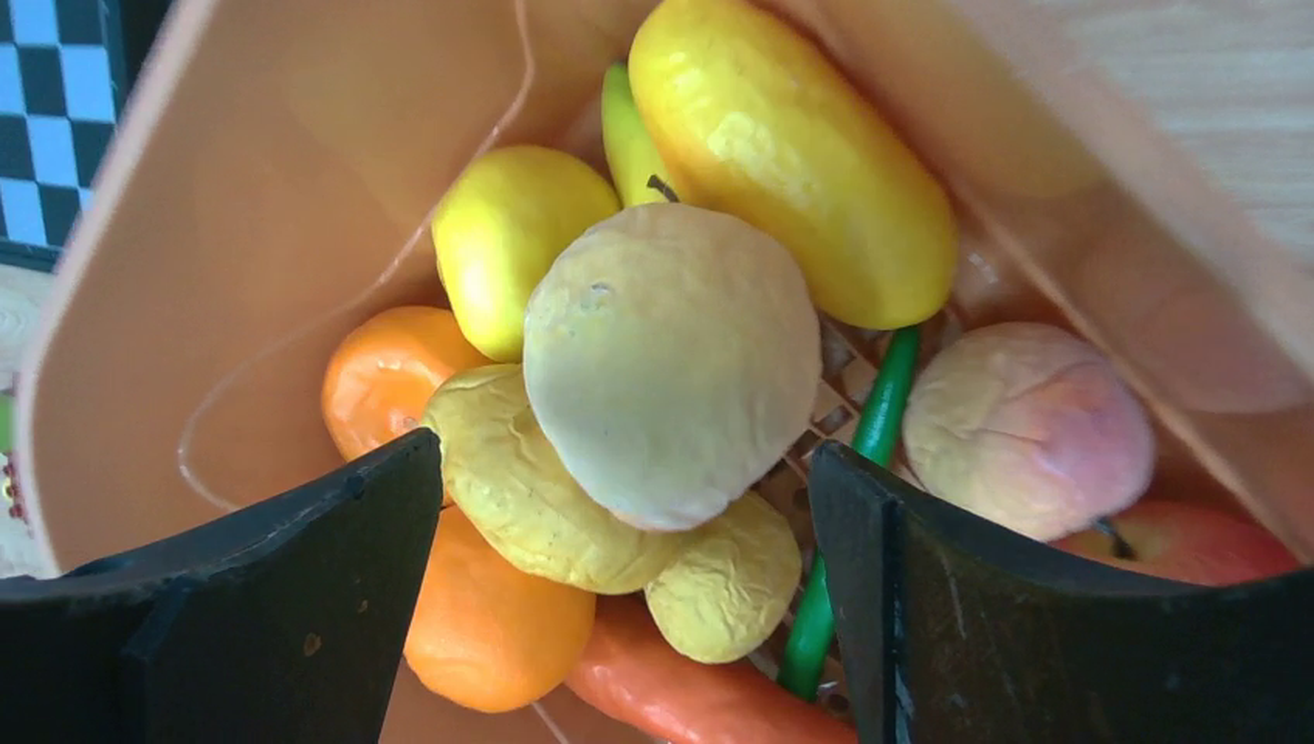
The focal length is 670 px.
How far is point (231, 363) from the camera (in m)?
0.227
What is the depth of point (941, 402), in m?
0.191
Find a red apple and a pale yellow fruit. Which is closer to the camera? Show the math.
Red apple: at (1192, 543), depth ≈ 16.8 cm
Pale yellow fruit: at (718, 597), depth ≈ 21.9 cm
Compare the depths: 16.8 < 21.9
Answer: red apple
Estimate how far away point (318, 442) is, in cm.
26.7
